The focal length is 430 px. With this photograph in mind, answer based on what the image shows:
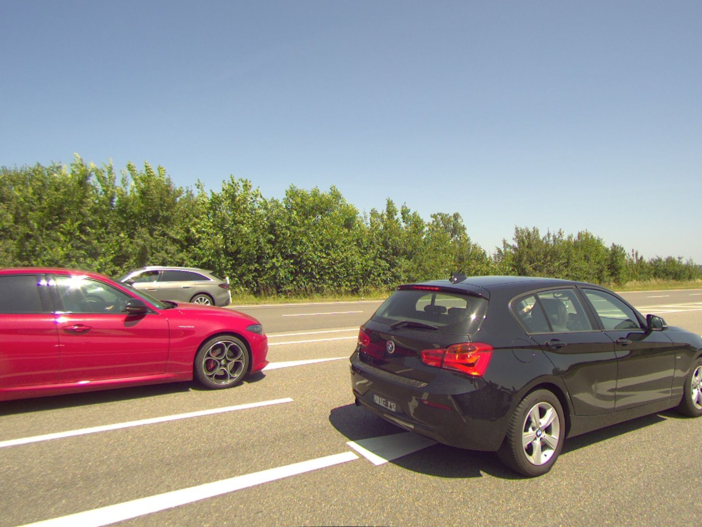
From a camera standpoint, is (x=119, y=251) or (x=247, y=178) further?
(x=247, y=178)

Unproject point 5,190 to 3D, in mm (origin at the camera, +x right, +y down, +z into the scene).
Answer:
(-14112, -2868, 17571)

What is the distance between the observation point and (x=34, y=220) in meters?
16.9

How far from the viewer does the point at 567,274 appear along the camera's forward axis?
1335 inches

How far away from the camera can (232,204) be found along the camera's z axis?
21626mm

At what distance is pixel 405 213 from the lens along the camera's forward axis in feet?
97.1

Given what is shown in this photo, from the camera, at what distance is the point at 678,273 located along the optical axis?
44.6 meters

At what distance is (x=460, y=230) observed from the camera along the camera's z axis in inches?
1200

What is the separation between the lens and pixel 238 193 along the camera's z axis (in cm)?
2144

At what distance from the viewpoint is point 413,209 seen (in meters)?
28.7

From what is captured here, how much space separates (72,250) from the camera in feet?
56.2

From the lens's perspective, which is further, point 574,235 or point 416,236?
point 574,235

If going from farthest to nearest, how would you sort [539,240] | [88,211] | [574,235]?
[574,235]
[539,240]
[88,211]

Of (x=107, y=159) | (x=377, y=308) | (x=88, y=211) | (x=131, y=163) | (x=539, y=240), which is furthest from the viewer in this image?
(x=539, y=240)

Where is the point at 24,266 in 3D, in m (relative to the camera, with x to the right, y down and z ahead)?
(-12.83, 0.11, 16.89)

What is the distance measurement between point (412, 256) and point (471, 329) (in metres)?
22.4

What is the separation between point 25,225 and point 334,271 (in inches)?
525

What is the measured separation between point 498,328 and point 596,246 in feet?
128

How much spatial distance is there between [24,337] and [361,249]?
21.1m

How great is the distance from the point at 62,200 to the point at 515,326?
19740 millimetres

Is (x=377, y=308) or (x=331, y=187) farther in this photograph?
(x=331, y=187)

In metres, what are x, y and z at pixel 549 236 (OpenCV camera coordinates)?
(15.77, -2.09, 34.52)

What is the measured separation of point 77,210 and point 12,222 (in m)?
2.23
